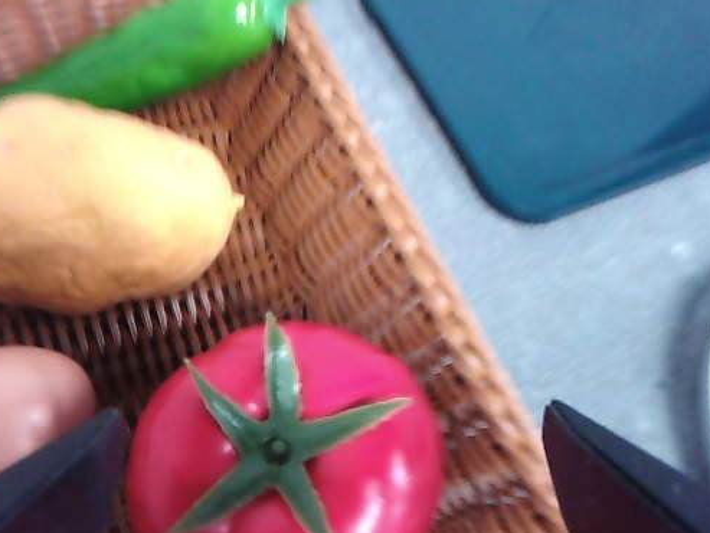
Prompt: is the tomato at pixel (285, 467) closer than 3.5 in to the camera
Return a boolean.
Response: False

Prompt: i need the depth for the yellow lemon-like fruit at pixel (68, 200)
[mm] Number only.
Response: 179

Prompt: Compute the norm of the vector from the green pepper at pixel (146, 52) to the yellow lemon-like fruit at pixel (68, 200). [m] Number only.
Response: 0.068

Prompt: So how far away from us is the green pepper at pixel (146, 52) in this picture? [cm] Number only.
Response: 22.0

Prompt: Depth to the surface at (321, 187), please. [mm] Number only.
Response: 225

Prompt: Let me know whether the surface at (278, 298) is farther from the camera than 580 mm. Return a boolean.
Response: False

